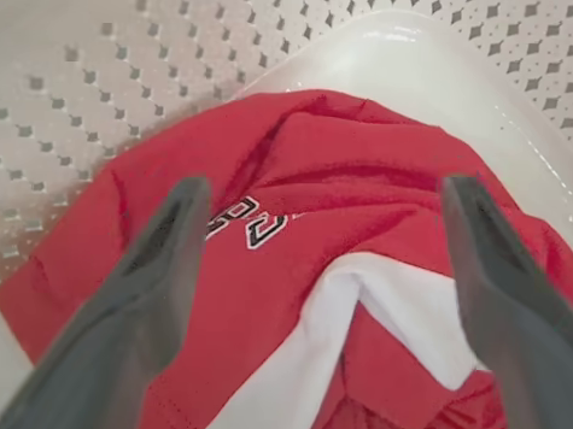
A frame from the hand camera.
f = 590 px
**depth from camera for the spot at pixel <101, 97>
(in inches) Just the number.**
7.9

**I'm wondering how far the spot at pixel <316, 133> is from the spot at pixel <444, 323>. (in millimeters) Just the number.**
88

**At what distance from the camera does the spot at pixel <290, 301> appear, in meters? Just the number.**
0.201

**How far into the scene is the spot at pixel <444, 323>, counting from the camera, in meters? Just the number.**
0.200

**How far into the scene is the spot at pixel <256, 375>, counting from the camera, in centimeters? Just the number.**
20.0

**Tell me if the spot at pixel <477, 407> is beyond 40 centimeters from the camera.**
No.

